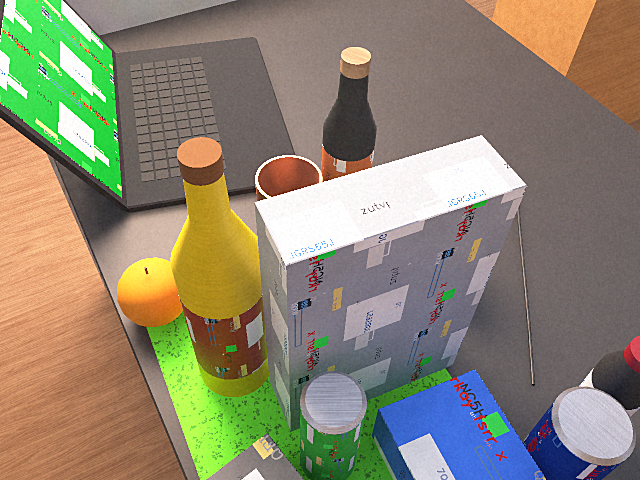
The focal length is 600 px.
which farther the laptop at (134, 104) vs the can at (331, 425) = the laptop
which farther the bottle at (219, 277) vs the spot at (208, 101) = the spot at (208, 101)
which farther the spot at (255, 466) vs the spot at (165, 298) = the spot at (165, 298)
